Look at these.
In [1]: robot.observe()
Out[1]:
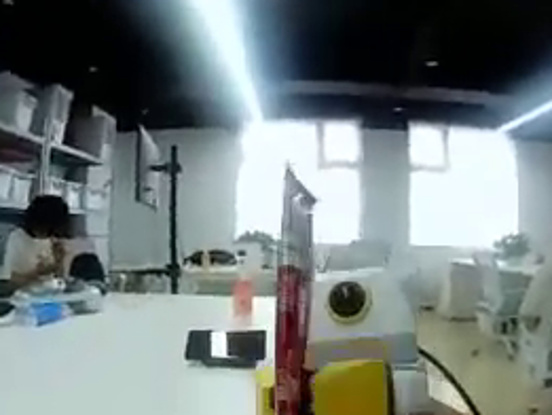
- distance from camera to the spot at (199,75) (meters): 4.28
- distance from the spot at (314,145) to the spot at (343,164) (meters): 0.42
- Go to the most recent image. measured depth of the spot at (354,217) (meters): 5.11
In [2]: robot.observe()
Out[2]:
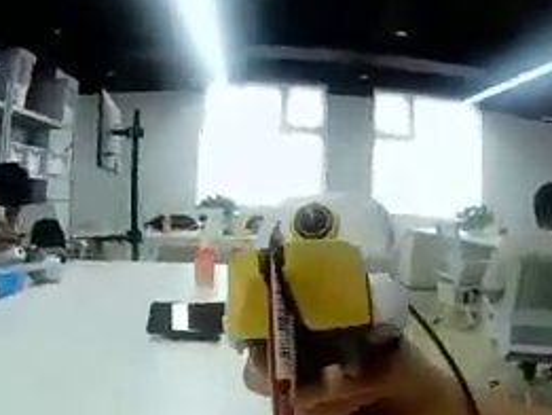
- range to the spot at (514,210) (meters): 4.98
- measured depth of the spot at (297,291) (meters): 0.13
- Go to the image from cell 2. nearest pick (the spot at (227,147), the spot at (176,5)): spot at (176,5)
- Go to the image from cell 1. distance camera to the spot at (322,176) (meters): 5.21
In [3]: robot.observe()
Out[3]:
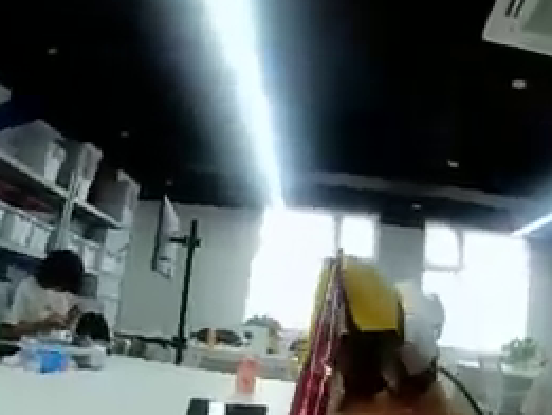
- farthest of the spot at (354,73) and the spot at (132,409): spot at (354,73)
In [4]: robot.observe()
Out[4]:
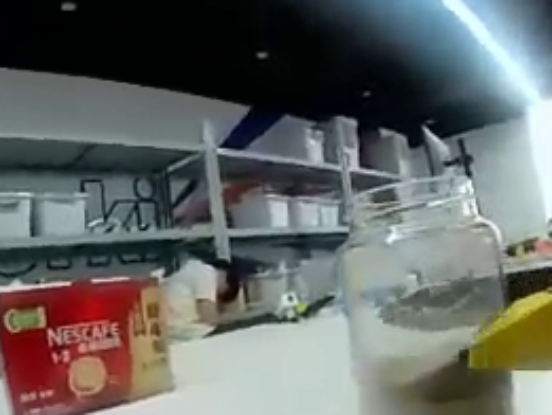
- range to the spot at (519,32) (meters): 3.31
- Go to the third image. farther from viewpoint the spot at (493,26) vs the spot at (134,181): spot at (134,181)
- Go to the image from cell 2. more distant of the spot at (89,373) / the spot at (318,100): spot at (318,100)
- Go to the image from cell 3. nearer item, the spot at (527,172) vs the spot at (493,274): spot at (527,172)
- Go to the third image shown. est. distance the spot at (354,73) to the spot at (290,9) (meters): 0.70
